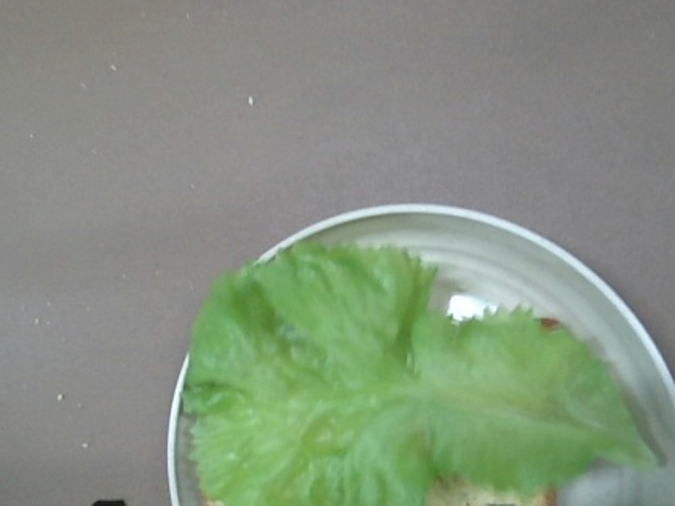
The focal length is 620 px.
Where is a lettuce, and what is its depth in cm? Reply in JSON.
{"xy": [382, 406], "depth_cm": 22.4}
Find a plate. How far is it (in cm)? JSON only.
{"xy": [637, 502], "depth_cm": 21.8}
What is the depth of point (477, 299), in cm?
24.1
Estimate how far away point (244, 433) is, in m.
0.24
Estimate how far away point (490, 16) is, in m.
0.26
